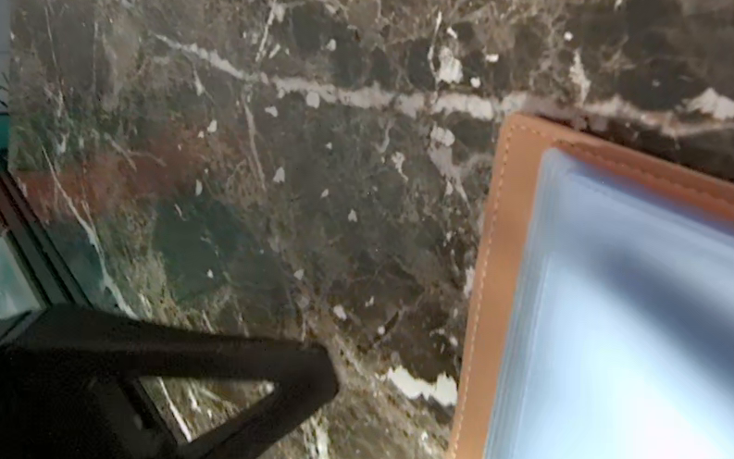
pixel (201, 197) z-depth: 0.301 m
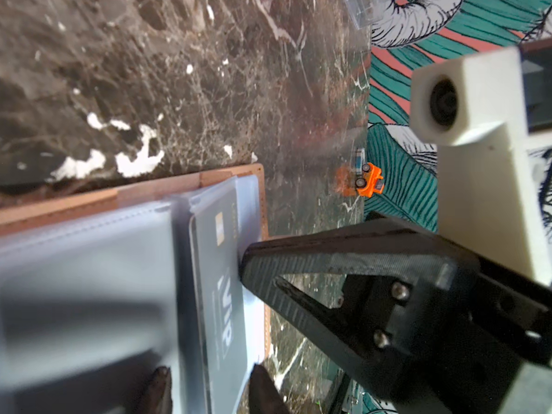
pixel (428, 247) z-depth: 0.141 m
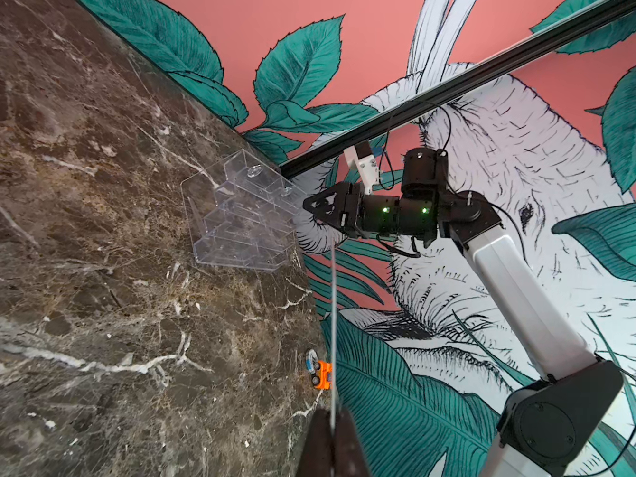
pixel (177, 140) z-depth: 0.446 m
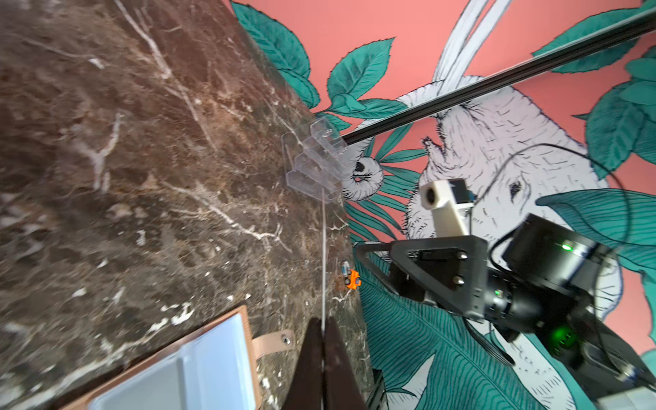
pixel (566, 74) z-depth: 0.665 m
